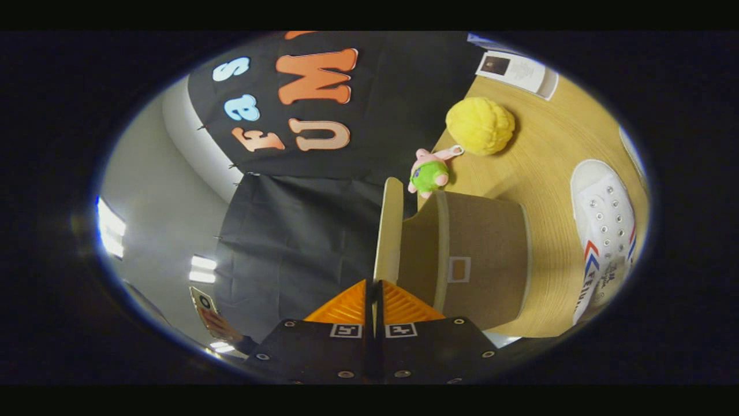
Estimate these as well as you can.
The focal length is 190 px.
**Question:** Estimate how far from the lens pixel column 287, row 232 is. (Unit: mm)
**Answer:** 1009 millimetres

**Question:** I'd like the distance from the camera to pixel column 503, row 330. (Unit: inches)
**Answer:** 8.1 inches

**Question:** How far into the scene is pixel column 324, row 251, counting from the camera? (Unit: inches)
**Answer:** 39.8 inches

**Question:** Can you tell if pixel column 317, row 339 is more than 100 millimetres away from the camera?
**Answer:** nope

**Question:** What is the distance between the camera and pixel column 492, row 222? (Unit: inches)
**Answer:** 7.8 inches

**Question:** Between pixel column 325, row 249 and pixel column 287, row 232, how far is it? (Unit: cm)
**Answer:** 25.3 centimetres

